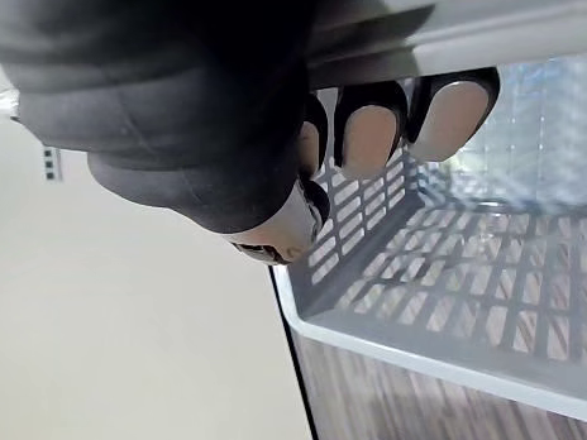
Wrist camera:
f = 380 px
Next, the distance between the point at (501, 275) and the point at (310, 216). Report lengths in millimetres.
220 millimeters

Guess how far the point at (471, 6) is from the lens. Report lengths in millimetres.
60 millimeters

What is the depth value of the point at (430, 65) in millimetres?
71 millimeters

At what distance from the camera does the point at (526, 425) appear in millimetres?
859 millimeters

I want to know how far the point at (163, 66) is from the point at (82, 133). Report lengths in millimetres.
20 millimeters

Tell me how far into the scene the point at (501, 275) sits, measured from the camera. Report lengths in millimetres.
263 millimeters

